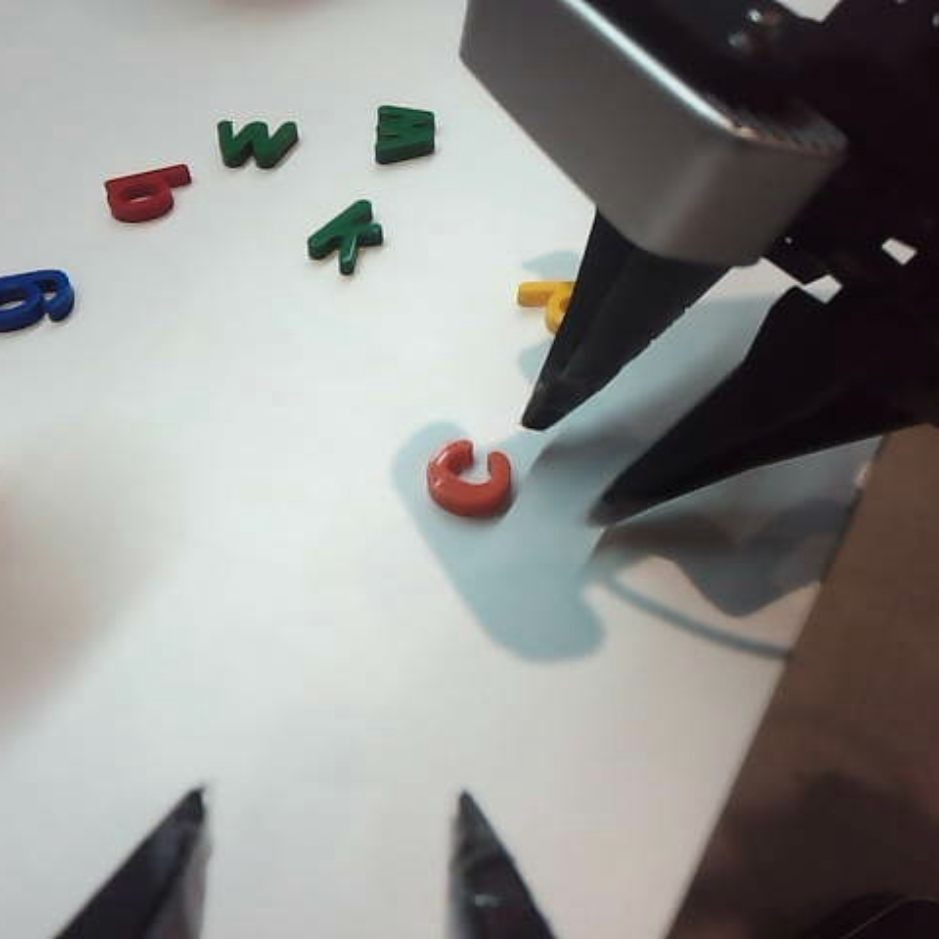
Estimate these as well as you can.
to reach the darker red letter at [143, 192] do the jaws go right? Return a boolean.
False
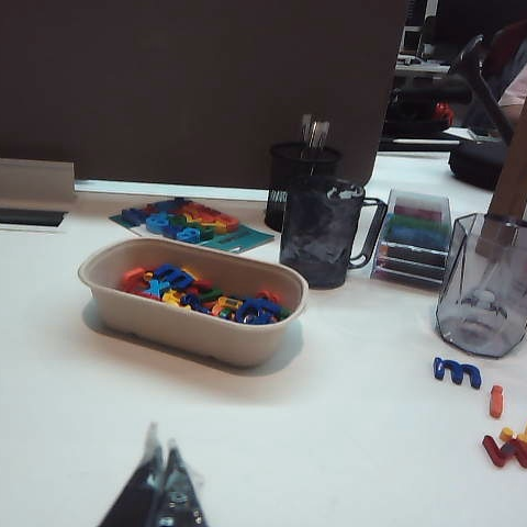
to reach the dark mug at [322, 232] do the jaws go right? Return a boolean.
True
